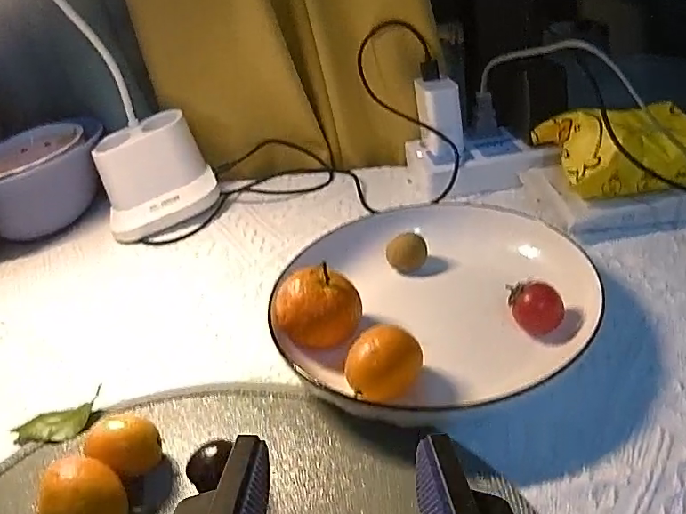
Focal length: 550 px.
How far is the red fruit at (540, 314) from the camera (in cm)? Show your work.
Real size ~ 2.9 cm
Opposite edges: (527, 282), (548, 334)
Apparent size = sqrt((548 - 527)**2 + (334 - 282)**2) = 56 px
Distance from the camera = focal length * real size / apparent size = 550 * 2.9 / 56 = 28.5 cm
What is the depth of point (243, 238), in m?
0.417
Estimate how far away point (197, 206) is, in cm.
44.3
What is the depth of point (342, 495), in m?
0.221
